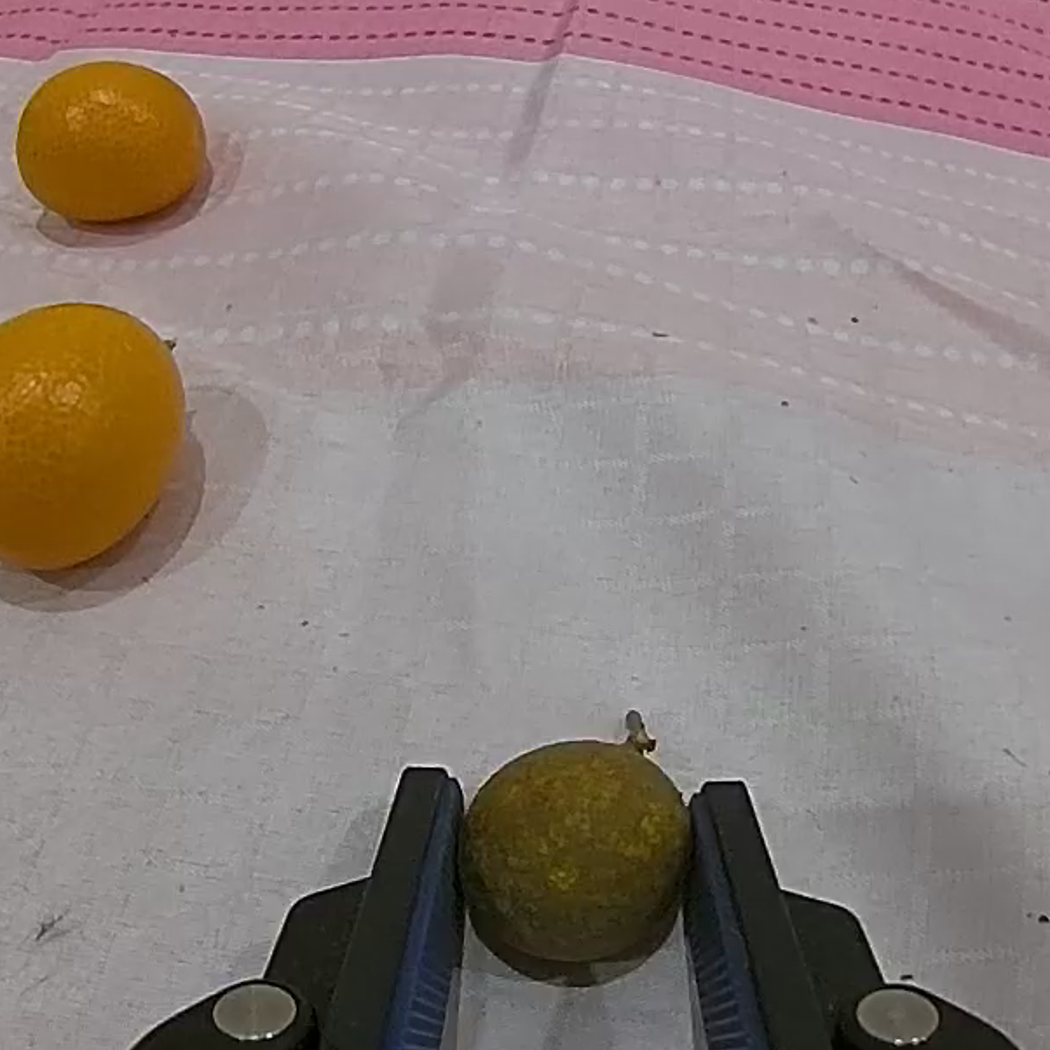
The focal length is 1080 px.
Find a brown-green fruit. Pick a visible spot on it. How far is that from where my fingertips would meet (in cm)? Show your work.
Where the fingertips would meet: pixel (576, 837), depth ≈ 12.9 cm
Brown-green fruit: pixel (579, 838), depth ≈ 10.7 cm
Forward = object depth - fingertip depth = 10.7 - 12.9 = -2.2 cm
Right of the fingertips ≈ 0.0 cm
Down from the fingertips ≈ -0.6 cm
Total distance = sqrt(forward^2 + right^2 + down^2) = sqrt((-2.2)^2 + 0.0^2 + (-0.6)^2) = 2.3 cm
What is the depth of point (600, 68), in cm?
25.4
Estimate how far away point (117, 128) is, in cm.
19.0
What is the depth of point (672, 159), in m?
0.227
